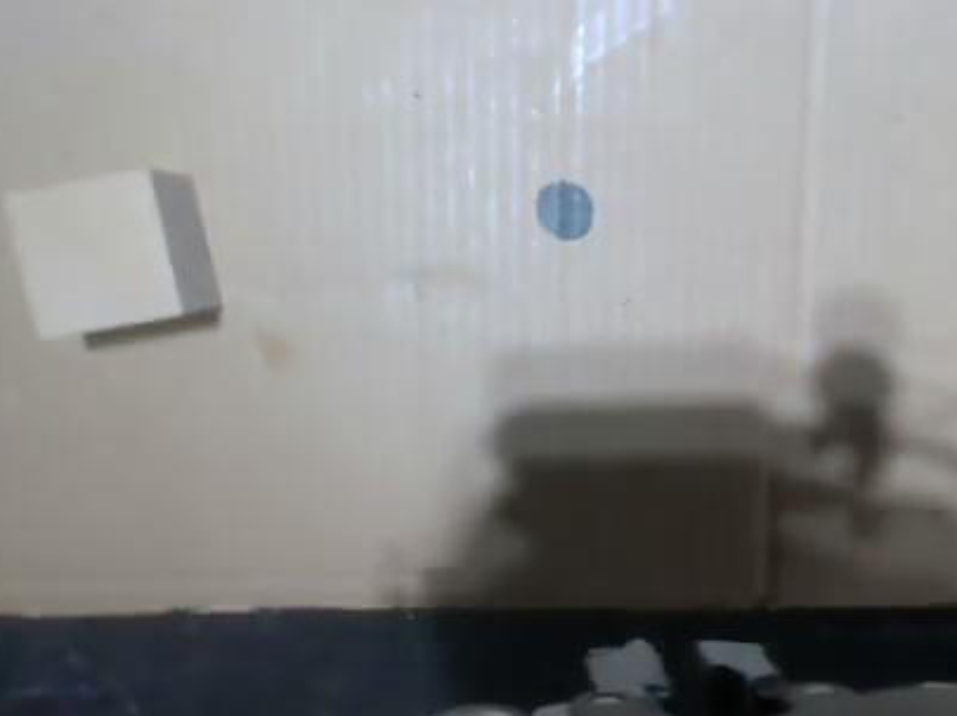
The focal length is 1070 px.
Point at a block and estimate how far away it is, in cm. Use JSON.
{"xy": [109, 232], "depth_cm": 35.3}
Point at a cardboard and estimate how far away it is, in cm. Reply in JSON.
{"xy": [776, 374], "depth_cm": 40.7}
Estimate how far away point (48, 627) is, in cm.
43.6
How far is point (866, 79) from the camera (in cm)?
38.7
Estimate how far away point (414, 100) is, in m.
0.39
